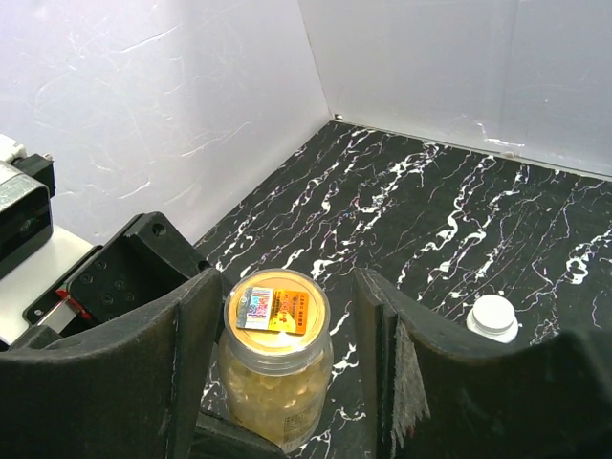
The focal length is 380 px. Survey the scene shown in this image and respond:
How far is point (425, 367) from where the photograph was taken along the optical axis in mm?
69

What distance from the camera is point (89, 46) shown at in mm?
522

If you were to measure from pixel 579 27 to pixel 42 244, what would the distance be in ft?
2.08

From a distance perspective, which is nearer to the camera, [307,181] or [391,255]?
[391,255]

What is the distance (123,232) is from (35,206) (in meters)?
0.05

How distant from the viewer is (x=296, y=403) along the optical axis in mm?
154

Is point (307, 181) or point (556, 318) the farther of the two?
point (307, 181)

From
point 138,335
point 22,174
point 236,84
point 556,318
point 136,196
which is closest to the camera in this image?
point 138,335

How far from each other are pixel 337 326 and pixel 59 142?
0.47 meters

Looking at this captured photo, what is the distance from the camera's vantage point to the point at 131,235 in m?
0.19

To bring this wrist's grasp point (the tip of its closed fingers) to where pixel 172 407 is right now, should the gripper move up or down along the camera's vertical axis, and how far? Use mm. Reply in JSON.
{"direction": "down", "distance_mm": 27}

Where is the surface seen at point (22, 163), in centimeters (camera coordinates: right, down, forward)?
(-12.5, -3.0, 16.3)

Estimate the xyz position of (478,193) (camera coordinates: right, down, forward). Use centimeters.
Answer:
(27.8, -6.4, 60.6)

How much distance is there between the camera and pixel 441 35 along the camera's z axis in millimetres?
612

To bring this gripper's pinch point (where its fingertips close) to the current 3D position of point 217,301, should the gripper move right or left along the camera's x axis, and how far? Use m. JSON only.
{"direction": "left", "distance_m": 0.027}

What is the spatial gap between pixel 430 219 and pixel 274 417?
50.0cm

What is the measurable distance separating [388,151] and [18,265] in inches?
26.28

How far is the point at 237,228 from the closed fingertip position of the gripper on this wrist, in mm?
583

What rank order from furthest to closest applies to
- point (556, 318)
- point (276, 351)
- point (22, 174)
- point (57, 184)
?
1. point (57, 184)
2. point (556, 318)
3. point (22, 174)
4. point (276, 351)

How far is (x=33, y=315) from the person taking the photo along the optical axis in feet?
0.55

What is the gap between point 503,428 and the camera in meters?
0.05

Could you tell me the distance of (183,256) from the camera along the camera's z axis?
0.21m

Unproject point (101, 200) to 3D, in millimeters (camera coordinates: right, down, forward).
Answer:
(-332, -53, 605)

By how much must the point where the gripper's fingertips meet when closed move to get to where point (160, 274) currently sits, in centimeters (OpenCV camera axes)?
(-7.3, 0.6, 5.8)

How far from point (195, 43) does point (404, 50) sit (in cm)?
36.5

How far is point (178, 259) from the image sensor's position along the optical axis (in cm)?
20.5

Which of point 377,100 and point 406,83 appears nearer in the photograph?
point 406,83
